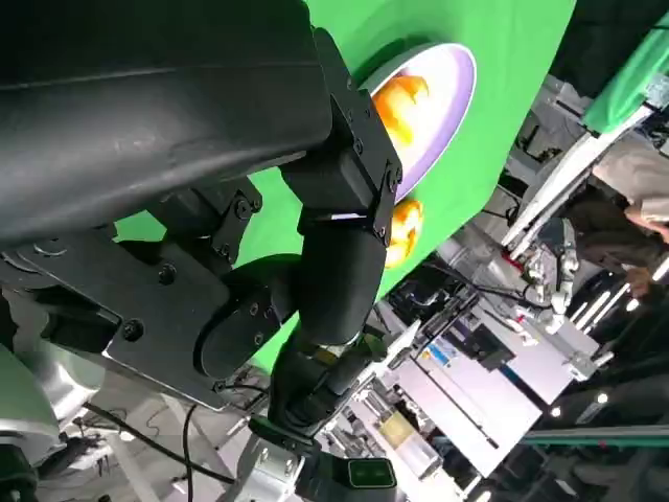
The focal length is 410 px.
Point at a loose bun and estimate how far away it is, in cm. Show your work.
Location: (402, 233)
Opposite edges: (400, 265), (410, 198)
Size in the image = sqrt((410 - 400)^2 + (265 - 198)^2) = 68 px
True size: about 9.5 cm
Depth = focal length * true size / size in the image = 410 * 9.5 / 68 = 57.3 cm
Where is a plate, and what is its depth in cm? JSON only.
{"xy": [451, 105], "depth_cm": 42.2}
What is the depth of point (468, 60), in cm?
35.5
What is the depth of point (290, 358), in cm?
39.3
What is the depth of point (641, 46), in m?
0.826
